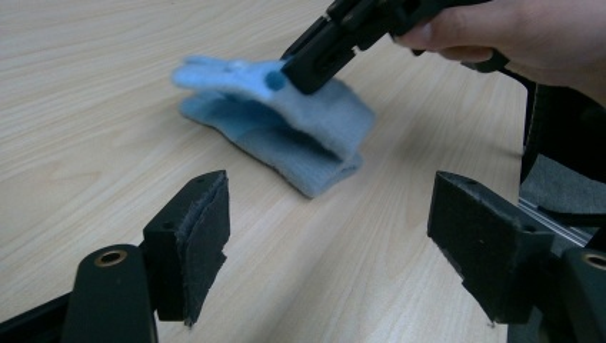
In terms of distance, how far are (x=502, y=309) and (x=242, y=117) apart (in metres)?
0.19

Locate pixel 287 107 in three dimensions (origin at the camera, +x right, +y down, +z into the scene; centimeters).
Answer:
(-0.9, -3.7, 18.0)

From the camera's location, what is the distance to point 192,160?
199 millimetres

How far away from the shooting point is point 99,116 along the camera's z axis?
0.679 ft

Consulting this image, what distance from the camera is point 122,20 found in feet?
0.97

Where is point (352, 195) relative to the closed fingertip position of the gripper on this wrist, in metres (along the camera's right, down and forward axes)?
(0.024, 0.008, 0.097)

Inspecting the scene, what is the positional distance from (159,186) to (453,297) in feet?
0.59

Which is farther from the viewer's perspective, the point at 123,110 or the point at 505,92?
the point at 505,92

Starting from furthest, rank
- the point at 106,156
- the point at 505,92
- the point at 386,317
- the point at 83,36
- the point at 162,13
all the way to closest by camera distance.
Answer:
the point at 505,92
the point at 162,13
the point at 83,36
the point at 106,156
the point at 386,317

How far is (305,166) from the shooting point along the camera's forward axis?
19.5 cm

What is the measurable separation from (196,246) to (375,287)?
0.12 metres

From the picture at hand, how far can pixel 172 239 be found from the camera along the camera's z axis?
0.06 meters

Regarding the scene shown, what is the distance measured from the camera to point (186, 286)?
68 mm

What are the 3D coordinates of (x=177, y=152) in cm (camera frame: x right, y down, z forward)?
(-8.2, -1.3, 20.2)

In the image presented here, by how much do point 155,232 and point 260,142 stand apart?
147 millimetres

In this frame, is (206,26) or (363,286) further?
(206,26)

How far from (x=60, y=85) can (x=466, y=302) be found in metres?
0.30

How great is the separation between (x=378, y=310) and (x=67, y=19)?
0.34m

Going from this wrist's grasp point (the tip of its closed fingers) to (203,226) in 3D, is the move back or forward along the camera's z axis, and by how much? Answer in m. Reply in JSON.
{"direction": "back", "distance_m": 0.038}

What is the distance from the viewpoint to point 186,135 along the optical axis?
0.699 ft

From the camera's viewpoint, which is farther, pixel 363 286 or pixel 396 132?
pixel 396 132

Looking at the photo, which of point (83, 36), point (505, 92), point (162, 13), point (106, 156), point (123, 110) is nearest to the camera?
point (106, 156)

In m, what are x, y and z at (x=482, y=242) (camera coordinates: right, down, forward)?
(0.047, 0.018, 0.080)

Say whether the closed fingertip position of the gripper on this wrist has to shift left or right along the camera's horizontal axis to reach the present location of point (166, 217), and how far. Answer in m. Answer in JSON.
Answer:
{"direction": "left", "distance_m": 0.040}

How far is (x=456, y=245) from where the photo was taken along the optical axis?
0.09 meters

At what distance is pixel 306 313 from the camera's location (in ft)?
0.49

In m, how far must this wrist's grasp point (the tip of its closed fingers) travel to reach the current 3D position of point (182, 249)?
0.06
